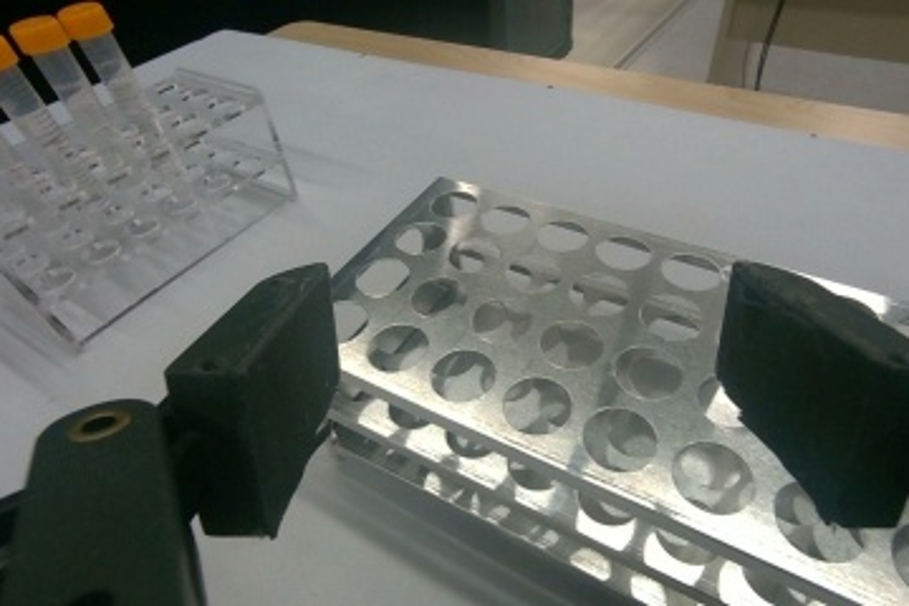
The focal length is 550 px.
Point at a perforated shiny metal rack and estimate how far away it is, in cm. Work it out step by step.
Pixel: (528, 314)
Opposite edges: (577, 538), (716, 252)
Span in the image = sqrt((716 - 577)**2 + (538 - 252)**2) = 318 px
Real span ~ 10.4 cm
Distance = focal length * real span / span in the image = 550 * 10.4 / 318 = 18.0 cm
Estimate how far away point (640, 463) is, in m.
0.136
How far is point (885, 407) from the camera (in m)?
0.069
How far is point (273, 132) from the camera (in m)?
0.328
